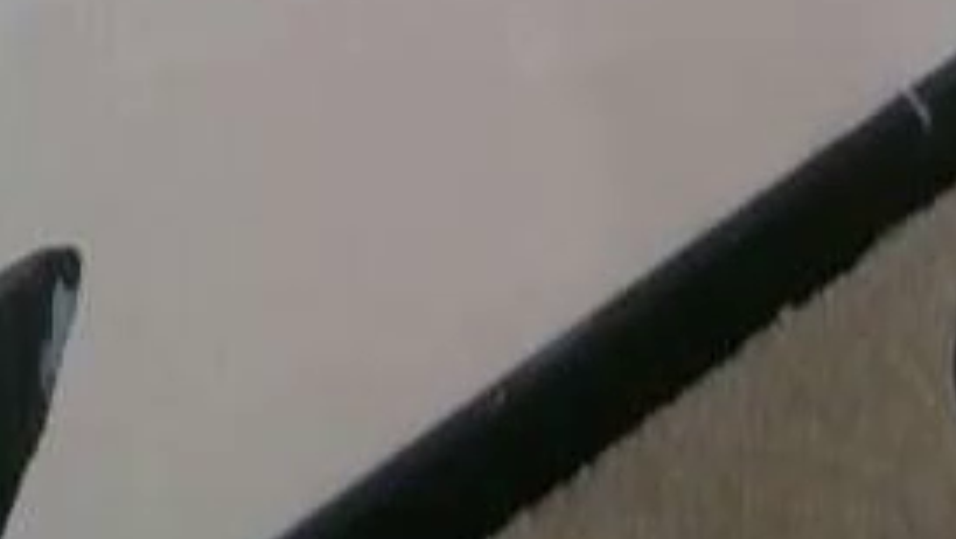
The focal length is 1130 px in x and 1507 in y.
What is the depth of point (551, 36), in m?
0.424
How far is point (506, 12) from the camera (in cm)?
41.0
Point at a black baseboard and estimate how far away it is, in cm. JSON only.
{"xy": [435, 502], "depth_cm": 46.7}
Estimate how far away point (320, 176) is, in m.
0.393
